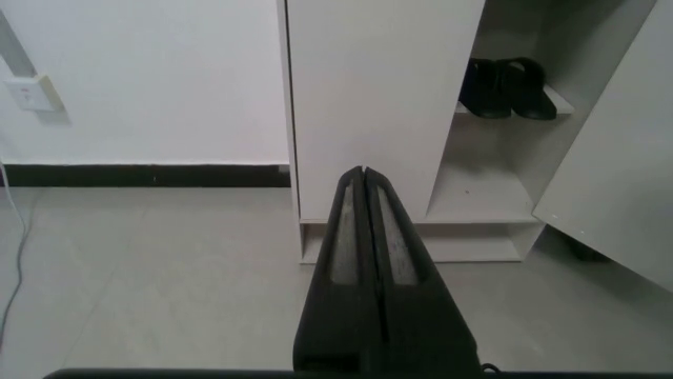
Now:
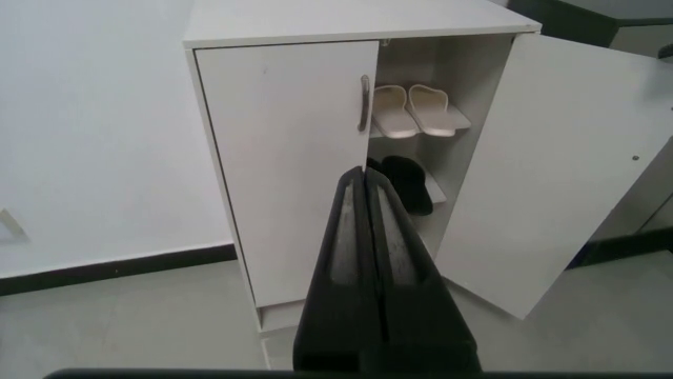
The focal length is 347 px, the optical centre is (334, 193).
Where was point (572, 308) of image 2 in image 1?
out of view
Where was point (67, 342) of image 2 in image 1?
[91, 242]
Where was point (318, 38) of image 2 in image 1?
out of view
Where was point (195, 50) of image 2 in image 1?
out of view
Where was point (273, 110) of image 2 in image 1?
out of view
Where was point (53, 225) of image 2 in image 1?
[92, 107]
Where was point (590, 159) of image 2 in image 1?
out of view
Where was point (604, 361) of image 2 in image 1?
out of view
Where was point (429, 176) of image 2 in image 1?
[546, 85]
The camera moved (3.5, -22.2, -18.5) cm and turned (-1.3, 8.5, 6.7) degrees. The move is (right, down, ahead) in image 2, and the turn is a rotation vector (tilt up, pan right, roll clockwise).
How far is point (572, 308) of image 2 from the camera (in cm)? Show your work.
Same point in image 1: out of view, so can't triangulate
Depth by eye ≈ 103.4 cm
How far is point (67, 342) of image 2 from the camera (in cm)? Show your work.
Same point in image 1: (91, 242)
Lens distortion: small
Corrected for the turn = (91, 242) rotated by (1.3, -8.5, -6.7) degrees = (14, 274)
Parallax in y = 274 - 342 = -68 px
Pixels from centre = 274 - 193 = 81 px
Depth = (focal length · move down - pixels from centre · move ahead) / parallax = (347 · (-22.2) - 81 · (-18.5)) / (-68) = (-7703.4 - (-1498.5)) / (-68) = -6204.9 / (-68) = 91.2 cm
